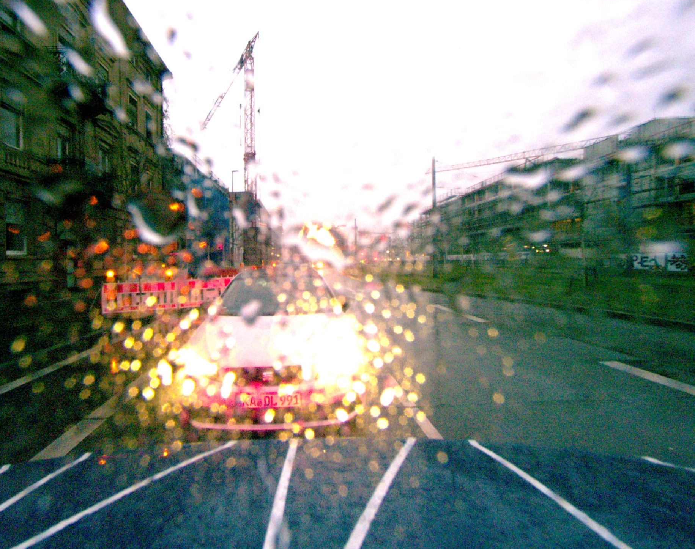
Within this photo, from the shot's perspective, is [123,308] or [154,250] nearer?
[123,308]

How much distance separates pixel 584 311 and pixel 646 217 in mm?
54625

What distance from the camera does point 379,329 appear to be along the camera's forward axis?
27.0 feet

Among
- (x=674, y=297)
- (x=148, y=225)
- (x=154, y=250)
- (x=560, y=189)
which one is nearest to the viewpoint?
(x=674, y=297)

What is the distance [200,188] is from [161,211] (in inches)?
193

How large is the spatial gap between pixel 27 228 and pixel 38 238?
1.62 ft

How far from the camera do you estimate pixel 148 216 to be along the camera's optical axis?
19.5 meters

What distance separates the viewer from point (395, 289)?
17.6m

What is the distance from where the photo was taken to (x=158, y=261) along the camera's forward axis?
2133cm

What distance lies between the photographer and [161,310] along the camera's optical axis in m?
10.2

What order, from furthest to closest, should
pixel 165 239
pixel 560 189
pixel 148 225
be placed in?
1. pixel 560 189
2. pixel 165 239
3. pixel 148 225

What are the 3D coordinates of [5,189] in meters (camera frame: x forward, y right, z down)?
(9.38, -10.87, -2.68)

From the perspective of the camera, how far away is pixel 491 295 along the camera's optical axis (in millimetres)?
14019

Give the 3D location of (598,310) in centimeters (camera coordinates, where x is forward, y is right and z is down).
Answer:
(1038, 651, 94)

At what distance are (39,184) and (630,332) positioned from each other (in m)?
17.3

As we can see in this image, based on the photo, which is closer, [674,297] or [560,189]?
[674,297]

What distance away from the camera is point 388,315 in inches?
398

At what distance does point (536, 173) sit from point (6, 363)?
88579 millimetres

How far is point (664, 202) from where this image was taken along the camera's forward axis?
48622mm

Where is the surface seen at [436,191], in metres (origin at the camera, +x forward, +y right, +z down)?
(28.63, 6.72, -6.64)

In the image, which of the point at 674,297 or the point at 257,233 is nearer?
the point at 674,297

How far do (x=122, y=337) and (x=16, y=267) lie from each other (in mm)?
4740

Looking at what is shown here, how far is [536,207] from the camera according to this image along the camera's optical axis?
7753cm
